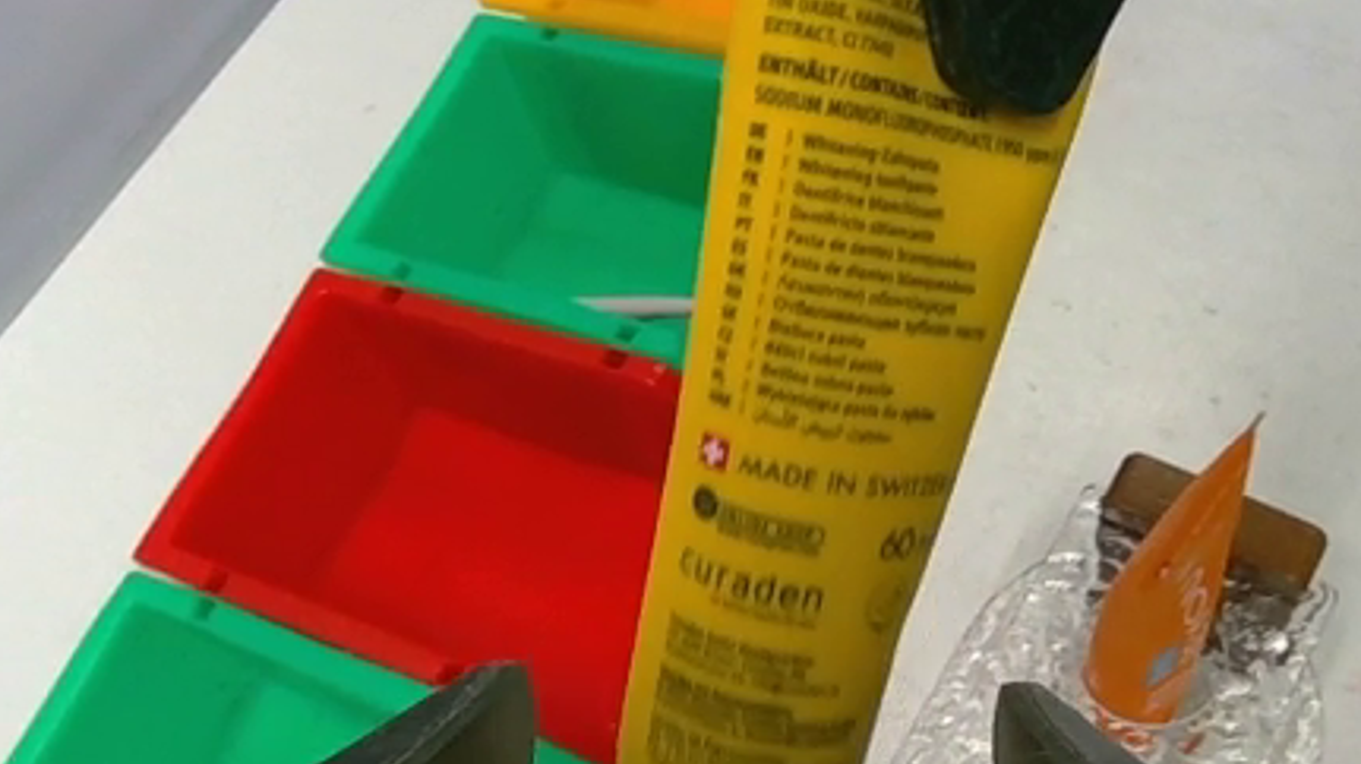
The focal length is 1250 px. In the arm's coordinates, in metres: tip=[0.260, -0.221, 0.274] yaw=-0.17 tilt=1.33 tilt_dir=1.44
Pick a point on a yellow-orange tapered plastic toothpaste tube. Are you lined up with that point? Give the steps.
Yellow-orange tapered plastic toothpaste tube: at (873, 206)
Spot straight below the gripper: (756, 703)
Gap right in the picture ≈ 0.020 m
Gap up in the picture ≈ 0.029 m
Picture right, in the arm's axes = (cos(yaw), sin(yaw)) = (cos(-0.17), sin(-0.17)) = (0.986, -0.169)
Picture up, in the arm's axes = (-sin(yaw), cos(yaw)) = (0.169, 0.986)
Move = gap right × picture right + gap up × picture up = 0.020 × (0.986, -0.169) + 0.029 × (0.169, 0.986) = (0.025, 0.025) m
New position = tip + move = (0.260, -0.221) + (0.025, 0.025) = (0.285, -0.196) m
Distance to move = √(0.025² + 0.025²) = 0.035 m
Lined up (within 0.02 m)? 0.035 ≥ 0.02, so no
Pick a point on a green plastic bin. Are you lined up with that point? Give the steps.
Green plastic bin: at (541, 184)
Spot straight below the gripper: (756, 703)
Gap right in the picture ≈ -0.148 m
Gap up in the picture ≈ 0.313 m
Picture right, in the arm's axes = (cos(yaw), sin(yaw)) = (cos(-0.17), sin(-0.17)) = (0.986, -0.169)
Picture up, in the arm's axes = (-sin(yaw), cos(yaw)) = (0.169, 0.986)
Move = gap right × picture right + gap up × picture up = -0.148 × (0.986, -0.169) + 0.313 × (0.169, 0.986) = (-0.093, 0.334) m
New position = tip + move = (0.260, -0.221) + (-0.093, 0.334) = (0.167, 0.113) m
Distance to move = √((-0.093)² + 0.334²) = 0.347 m
Lined up (within 0.02 m)? 0.347 ≥ 0.02, so no
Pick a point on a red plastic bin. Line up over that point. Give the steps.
Red plastic bin: at (421, 490)
Spot straight below the gripper: (756, 703)
Gap right in the picture ≈ -0.188 m
Gap up in the picture ≈ 0.179 m
Picture right, in the arm's axes = (cos(yaw), sin(yaw)) = (cos(-0.17), sin(-0.17)) = (0.986, -0.169)
Picture up, in the arm's axes = (-sin(yaw), cos(yaw)) = (0.169, 0.986)
Move = gap right × picture right + gap up × picture up = -0.188 × (0.986, -0.169) + 0.179 × (0.169, 0.986) = (-0.155, 0.208) m
New position = tip + move = (0.260, -0.221) + (-0.155, 0.208) = (0.105, -0.013) m
Distance to move = √((-0.155)² + 0.208²) = 0.259 m
Lined up already (within 0.02 m)? 0.259 ≥ 0.02, so no
